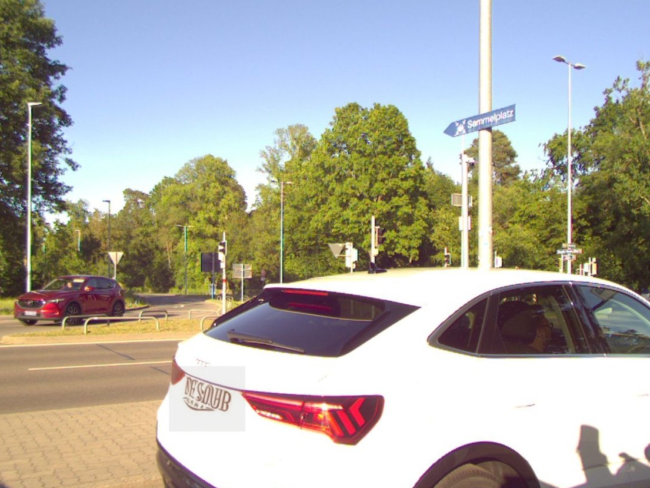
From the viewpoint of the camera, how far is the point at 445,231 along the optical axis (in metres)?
66.0

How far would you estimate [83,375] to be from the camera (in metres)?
7.96

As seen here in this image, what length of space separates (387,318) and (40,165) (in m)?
35.3

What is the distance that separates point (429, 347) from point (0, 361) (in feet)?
28.5

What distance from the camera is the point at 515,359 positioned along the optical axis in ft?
9.04

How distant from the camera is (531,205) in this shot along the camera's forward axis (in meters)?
67.6

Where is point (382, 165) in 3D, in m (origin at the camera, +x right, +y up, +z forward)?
(5.90, 7.90, 62.93)

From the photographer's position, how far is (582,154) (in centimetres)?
6860

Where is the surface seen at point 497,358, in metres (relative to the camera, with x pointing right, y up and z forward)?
(0.77, -0.50, 2.68)

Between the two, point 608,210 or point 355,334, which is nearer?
point 355,334

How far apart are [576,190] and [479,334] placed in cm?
7016

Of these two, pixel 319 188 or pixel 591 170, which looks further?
pixel 319 188

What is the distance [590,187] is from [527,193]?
767cm

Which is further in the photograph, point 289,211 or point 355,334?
point 289,211

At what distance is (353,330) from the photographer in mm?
2496

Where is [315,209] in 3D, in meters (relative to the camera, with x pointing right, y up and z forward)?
(-1.23, 3.63, 65.22)

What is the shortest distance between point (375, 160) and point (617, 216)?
943 inches

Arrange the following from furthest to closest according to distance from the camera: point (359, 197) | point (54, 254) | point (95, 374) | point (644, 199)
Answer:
1. point (359, 197)
2. point (644, 199)
3. point (54, 254)
4. point (95, 374)

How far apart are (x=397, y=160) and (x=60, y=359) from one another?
2181 inches

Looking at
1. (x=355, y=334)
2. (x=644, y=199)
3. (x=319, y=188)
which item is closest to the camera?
(x=355, y=334)

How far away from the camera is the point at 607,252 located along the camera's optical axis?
188 ft

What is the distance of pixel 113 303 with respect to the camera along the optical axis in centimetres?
2004

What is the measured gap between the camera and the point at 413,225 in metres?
62.9
